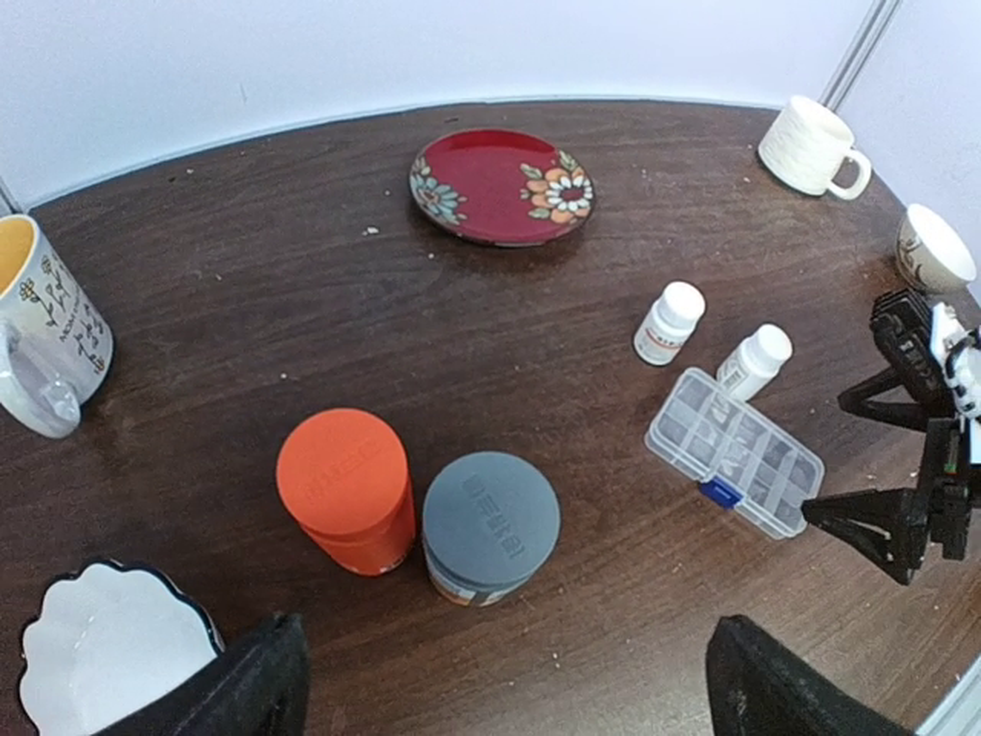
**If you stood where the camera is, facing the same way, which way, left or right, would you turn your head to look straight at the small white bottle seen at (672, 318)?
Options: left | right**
right

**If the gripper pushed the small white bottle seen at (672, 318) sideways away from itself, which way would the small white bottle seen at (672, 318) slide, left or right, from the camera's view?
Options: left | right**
right

